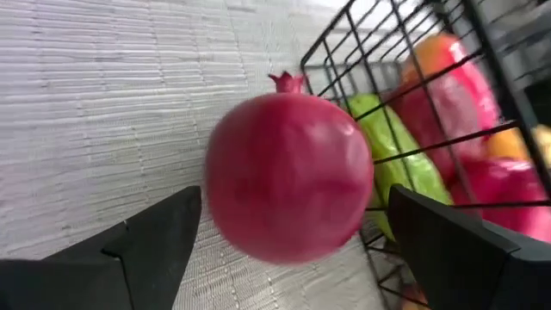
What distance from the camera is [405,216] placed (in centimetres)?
9.4

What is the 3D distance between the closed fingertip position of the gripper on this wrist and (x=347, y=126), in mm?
35

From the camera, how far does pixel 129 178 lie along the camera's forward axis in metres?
0.14

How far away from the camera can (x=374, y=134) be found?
0.17 metres

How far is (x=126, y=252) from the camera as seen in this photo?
6.2 cm

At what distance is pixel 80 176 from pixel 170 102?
0.192 feet

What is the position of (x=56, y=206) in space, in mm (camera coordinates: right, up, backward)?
(-95, -23, -121)

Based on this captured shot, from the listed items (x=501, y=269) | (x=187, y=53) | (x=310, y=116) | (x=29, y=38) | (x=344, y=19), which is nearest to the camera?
(x=501, y=269)

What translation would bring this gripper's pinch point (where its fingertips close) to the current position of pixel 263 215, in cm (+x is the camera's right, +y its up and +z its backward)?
(-1.4, -0.4, 0.4)

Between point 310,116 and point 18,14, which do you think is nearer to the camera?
point 310,116

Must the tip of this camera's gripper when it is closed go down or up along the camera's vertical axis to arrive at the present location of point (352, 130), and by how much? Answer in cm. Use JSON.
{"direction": "up", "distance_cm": 2.8}

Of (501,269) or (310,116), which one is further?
(310,116)

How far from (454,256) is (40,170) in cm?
15.8

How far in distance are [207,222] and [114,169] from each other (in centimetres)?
5.3

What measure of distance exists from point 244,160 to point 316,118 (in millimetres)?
31

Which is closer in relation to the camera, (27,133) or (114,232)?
(114,232)

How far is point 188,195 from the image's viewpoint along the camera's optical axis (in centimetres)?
9.4

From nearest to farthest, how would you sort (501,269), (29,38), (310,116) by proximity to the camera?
(501,269)
(310,116)
(29,38)

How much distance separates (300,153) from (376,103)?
109mm

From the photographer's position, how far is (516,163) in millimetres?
166

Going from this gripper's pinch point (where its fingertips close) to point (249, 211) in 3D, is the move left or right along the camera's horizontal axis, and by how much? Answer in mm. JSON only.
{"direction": "left", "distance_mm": 20}

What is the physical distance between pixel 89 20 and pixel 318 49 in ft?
0.52

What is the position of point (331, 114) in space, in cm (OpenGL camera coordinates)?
(2.3, 1.6, -11.1)

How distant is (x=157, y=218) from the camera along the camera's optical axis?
0.08 m

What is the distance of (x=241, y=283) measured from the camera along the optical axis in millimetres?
151

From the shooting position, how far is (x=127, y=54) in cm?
15.3

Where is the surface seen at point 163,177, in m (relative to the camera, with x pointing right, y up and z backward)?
(-0.057, -0.012, -0.146)
